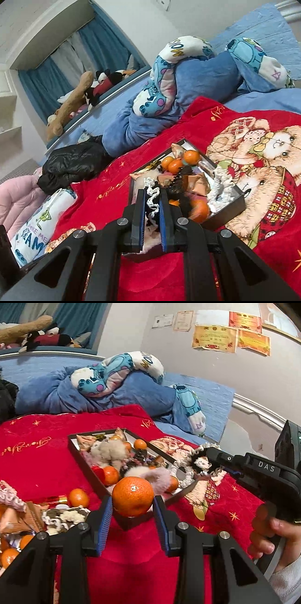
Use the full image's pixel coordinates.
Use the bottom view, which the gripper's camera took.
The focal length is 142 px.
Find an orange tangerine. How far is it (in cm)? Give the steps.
Position in the image: (133, 496)
Edges: (112, 498), (153, 494)
Apparent size = sqrt((153 - 112)^2 + (498 - 494)^2) = 41 px
Physical size: about 3.6 cm
Distance from the camera = focal length * physical size / apparent size = 142 * 3.6 / 41 = 12.5 cm
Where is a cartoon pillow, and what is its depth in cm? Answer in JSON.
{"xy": [108, 375], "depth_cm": 65.6}
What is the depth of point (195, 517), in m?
0.25
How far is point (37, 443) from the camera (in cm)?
38.2
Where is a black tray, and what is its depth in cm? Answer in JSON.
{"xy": [96, 480], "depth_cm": 25.4}
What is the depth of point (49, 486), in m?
0.25
